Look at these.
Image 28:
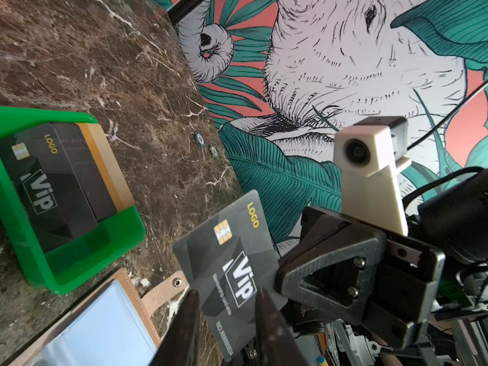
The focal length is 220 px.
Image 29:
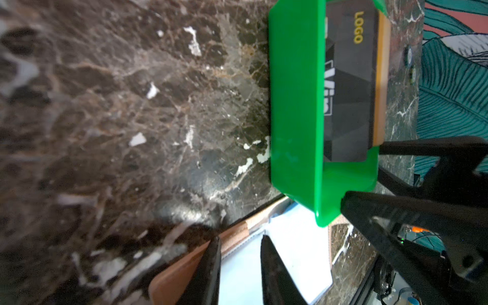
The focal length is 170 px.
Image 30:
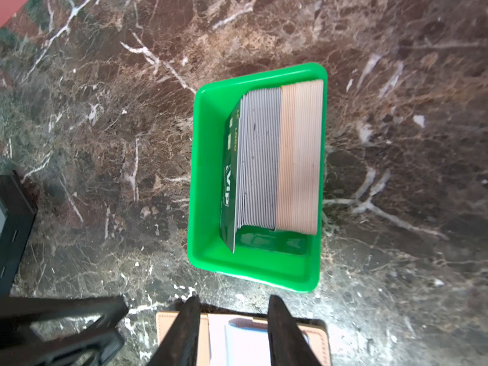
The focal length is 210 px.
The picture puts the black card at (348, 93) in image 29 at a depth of 0.105 metres.
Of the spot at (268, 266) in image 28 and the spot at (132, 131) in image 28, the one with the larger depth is the spot at (132, 131) in image 28.
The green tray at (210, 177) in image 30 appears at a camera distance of 0.166 metres.
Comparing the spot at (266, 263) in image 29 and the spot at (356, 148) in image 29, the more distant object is the spot at (356, 148) in image 29.
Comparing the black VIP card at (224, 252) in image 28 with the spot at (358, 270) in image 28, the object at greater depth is the spot at (358, 270) in image 28.
